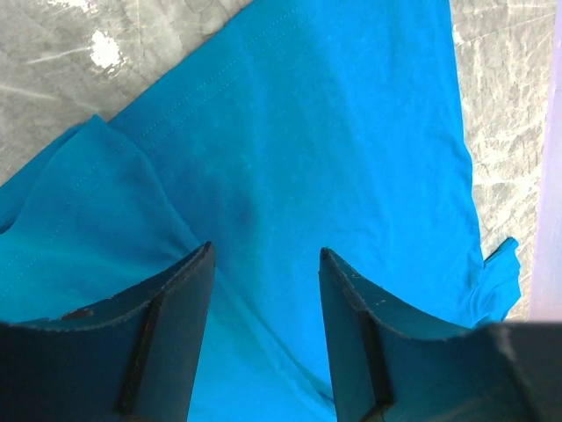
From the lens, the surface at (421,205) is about 12 in away.
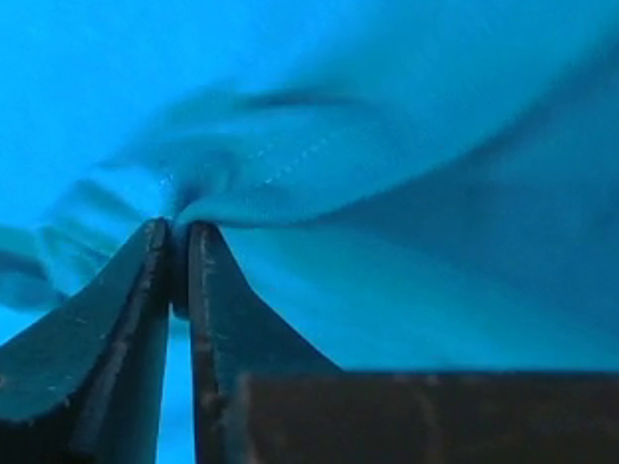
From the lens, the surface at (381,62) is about 6 in away.
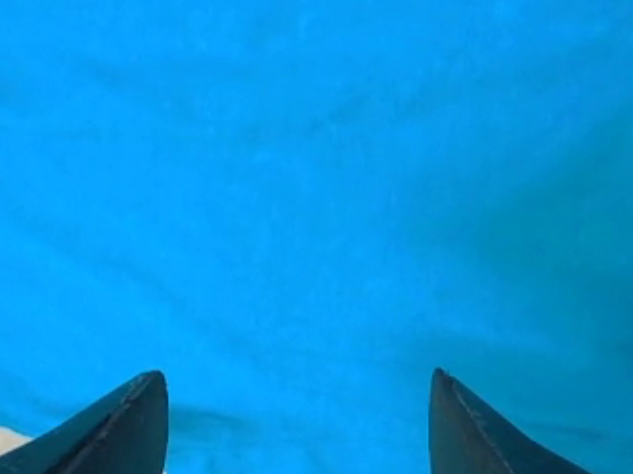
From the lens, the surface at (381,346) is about 9 in away.
